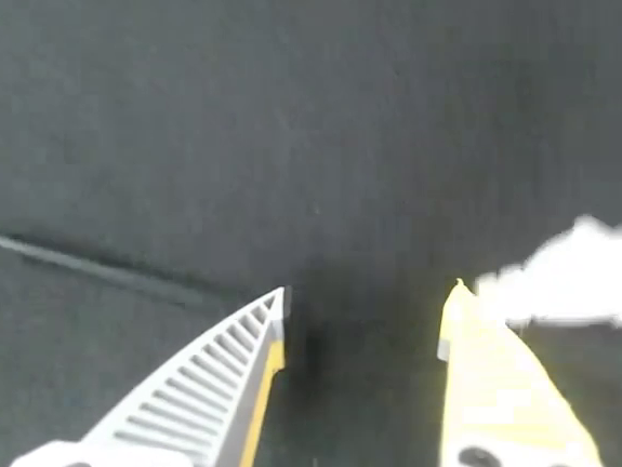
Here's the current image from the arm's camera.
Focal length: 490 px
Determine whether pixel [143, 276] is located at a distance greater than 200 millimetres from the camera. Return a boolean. False
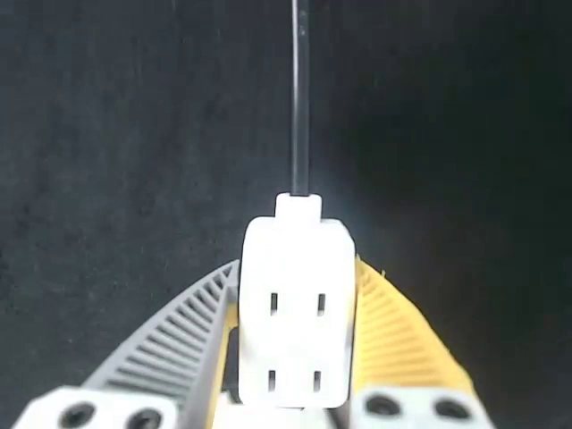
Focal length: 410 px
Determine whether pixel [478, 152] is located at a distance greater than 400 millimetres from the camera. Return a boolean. False
